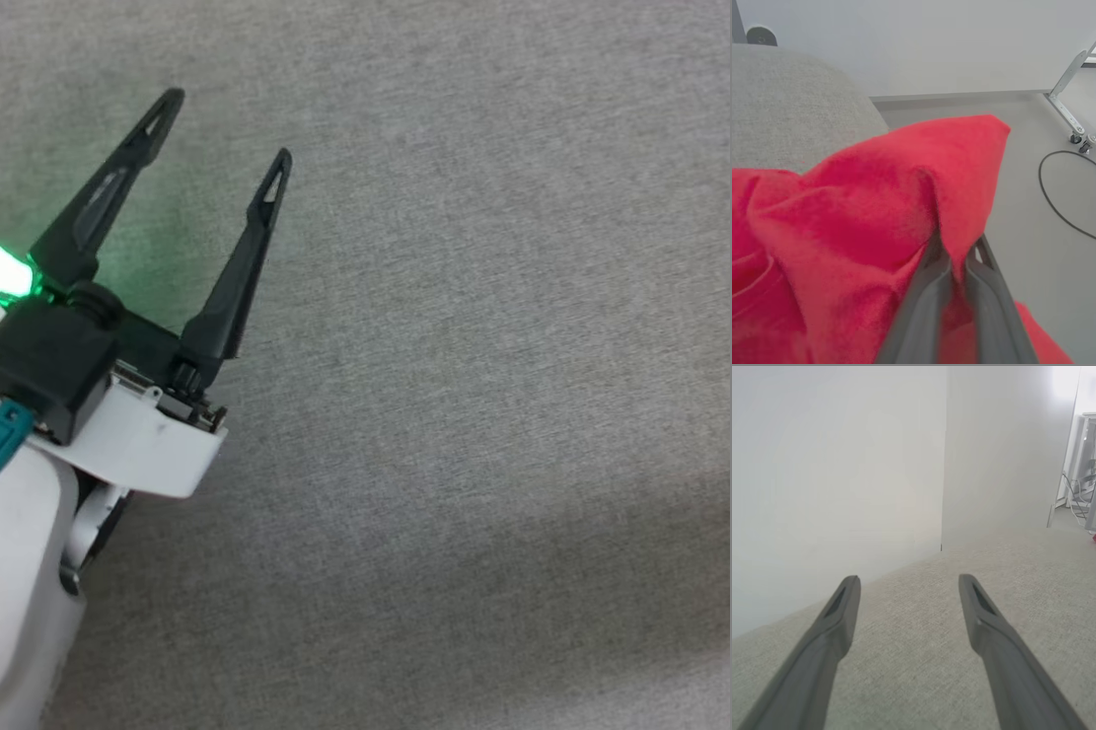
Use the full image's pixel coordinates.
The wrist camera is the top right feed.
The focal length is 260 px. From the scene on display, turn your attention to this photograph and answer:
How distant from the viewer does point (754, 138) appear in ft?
0.74

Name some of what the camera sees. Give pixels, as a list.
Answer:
- garment (830, 221)

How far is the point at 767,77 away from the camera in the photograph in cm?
27.8

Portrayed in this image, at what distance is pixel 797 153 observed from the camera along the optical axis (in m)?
0.23

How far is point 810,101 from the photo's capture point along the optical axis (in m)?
0.27

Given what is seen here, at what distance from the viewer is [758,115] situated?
243mm
